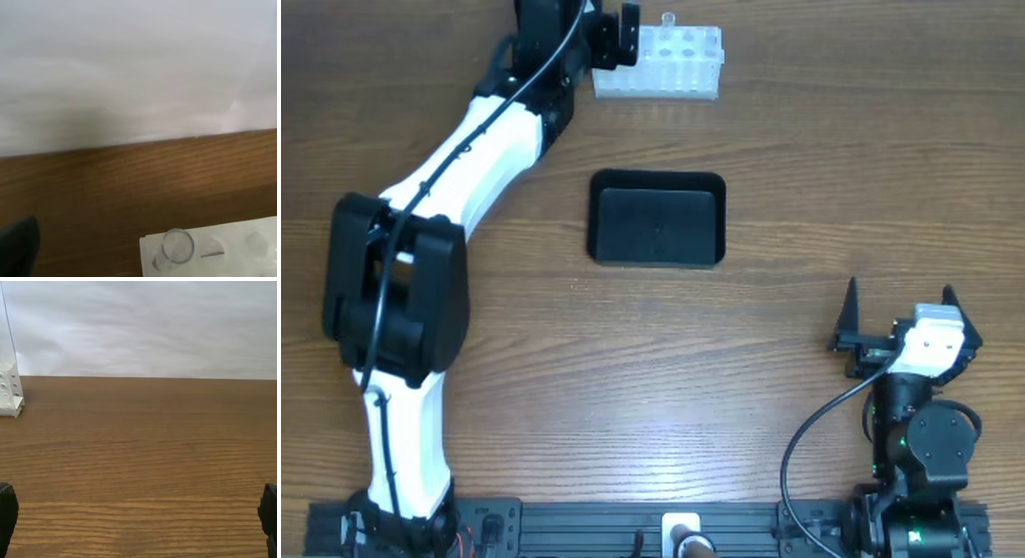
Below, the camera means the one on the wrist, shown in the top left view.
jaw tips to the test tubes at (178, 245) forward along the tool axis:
1.7in.
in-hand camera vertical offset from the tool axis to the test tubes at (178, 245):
Down 2.3in.
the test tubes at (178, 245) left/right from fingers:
Right 0.4in.
